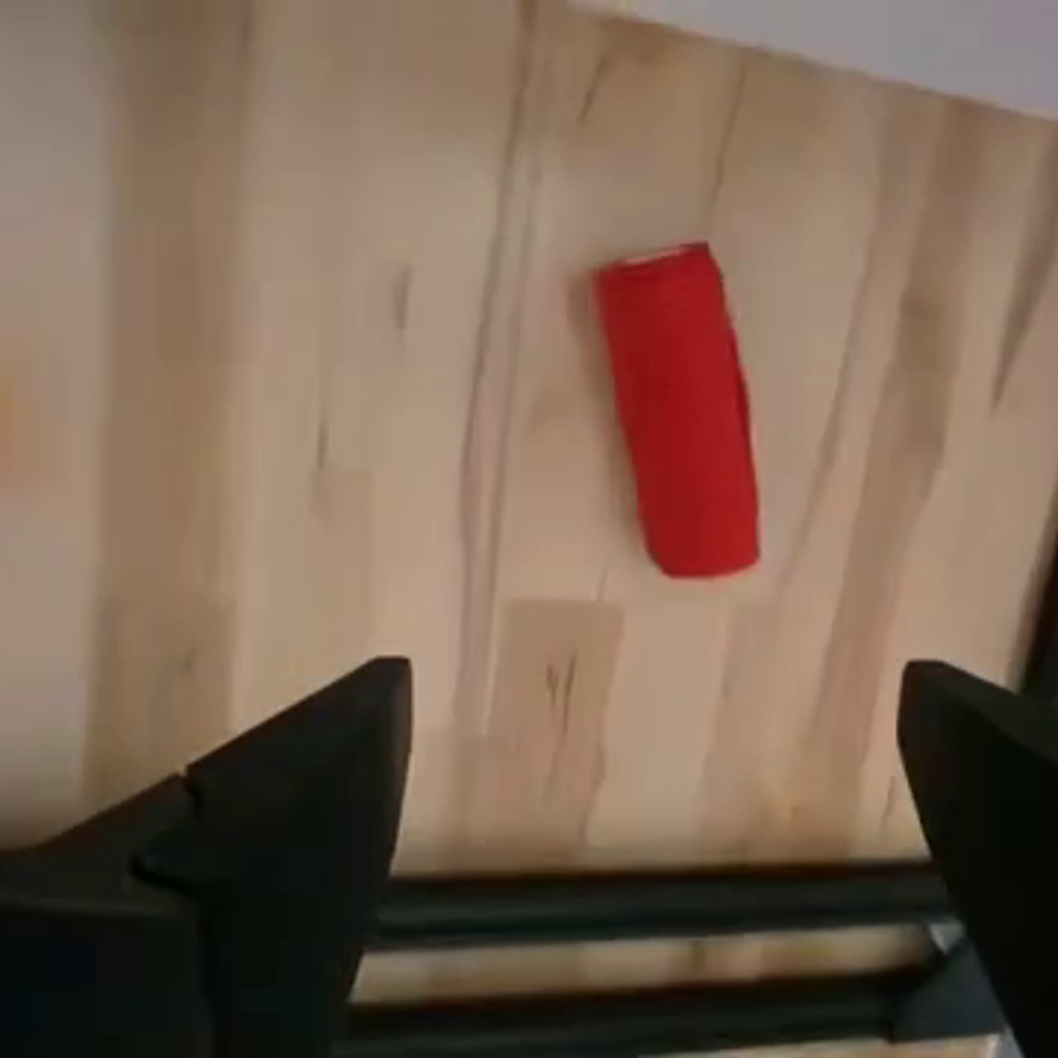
Question: Tell me the width of the red cylinder in the real world. Answer in meters. Roughly is fine.
Answer: The red cylinder: about 0.04 meters.

Question: In the real world, how long is the red cylinder? Answer in meters. Roughly is fine.
Answer: I'd put the red cylinder at 0.11 meters.

Question: i need the depth for the red cylinder
Answer in meters. Roughly is fine.
Answer: Looks like 0.30 meters.

